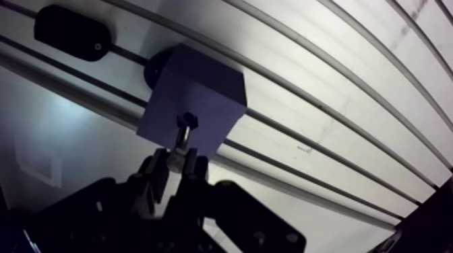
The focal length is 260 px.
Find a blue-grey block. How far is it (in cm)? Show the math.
Location: (199, 89)
Opposite edges: (155, 87), (234, 123)
Span in the image = sqrt((234 - 155)**2 + (123 - 87)**2) = 87 px
Real span ~ 7.2 cm
Distance from the camera = focal length * real span / span in the image = 260 * 7.2 / 87 = 21.5 cm
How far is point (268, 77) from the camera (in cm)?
27.5
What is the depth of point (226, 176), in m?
0.338
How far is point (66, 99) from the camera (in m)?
0.273
